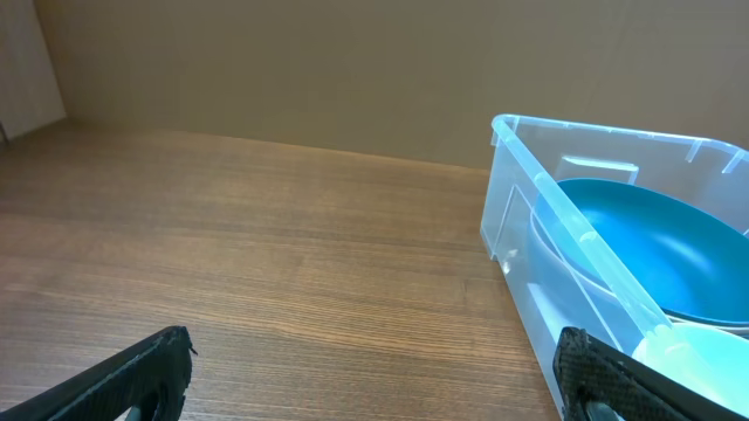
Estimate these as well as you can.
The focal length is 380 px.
1. Forward distance along the tool axis, fingertips to the blue bowl @ (682,252)? Round it.
~0.26 m.
2. Is it a move to the right to line the TCP up with the blue bowl @ (682,252)? Answer yes or no.
Yes.
